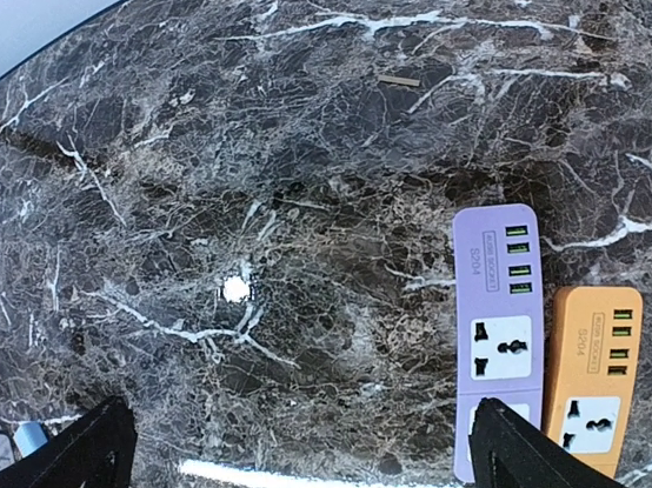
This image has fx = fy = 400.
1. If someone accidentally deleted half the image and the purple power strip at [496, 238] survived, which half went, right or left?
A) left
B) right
A
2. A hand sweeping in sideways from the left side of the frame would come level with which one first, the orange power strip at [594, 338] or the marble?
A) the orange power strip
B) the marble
B
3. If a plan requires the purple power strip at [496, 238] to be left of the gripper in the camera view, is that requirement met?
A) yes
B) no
B
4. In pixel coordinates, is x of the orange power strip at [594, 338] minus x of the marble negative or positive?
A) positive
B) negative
A
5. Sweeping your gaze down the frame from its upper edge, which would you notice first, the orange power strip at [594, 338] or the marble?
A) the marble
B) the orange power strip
A
